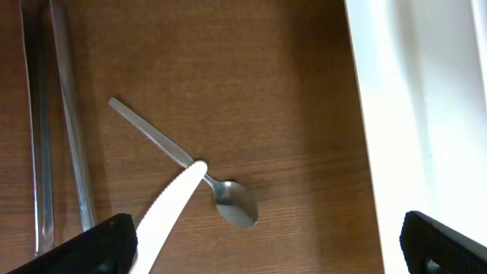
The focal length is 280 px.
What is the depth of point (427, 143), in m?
0.236
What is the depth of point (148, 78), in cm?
21.2
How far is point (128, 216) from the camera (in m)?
0.093
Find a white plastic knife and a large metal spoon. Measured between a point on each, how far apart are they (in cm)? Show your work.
White plastic knife: pixel (157, 224), depth ≈ 20.9 cm
Large metal spoon: pixel (236, 202), depth ≈ 21.4 cm
Gap in the image plane ≈ 6.0 cm
Depth gap = 21.4 - 20.9 = 0.5 cm
Total distance = sqrt(gap in the image plane^2 + depth gap^2) = sqrt(6.0^2 + 0.5^2) = 6.0 cm
